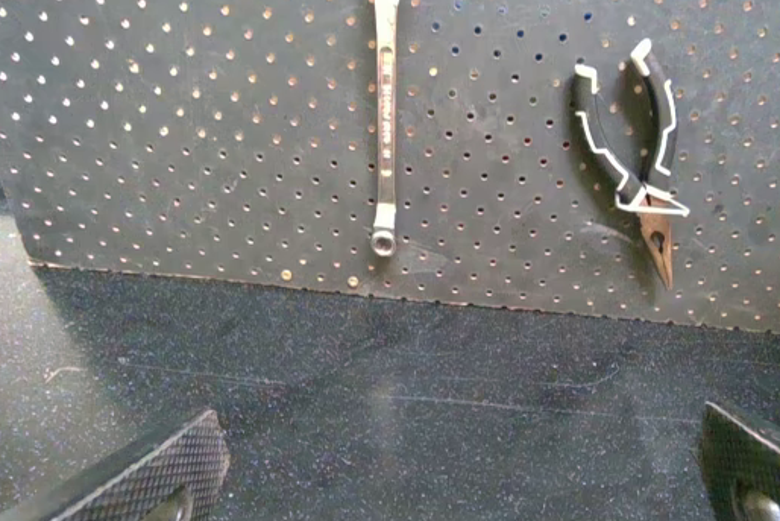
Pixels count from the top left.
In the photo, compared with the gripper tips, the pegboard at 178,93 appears higher.
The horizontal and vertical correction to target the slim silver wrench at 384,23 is 54 mm to the left and 67 mm up.
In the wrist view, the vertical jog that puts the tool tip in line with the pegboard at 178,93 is 25 mm up.
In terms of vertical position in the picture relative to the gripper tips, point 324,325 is further up.
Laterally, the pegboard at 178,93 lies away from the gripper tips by 196 mm to the left.
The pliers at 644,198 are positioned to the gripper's right.
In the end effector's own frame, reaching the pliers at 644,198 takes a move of 112 mm to the right, 36 mm down and 240 mm forward.
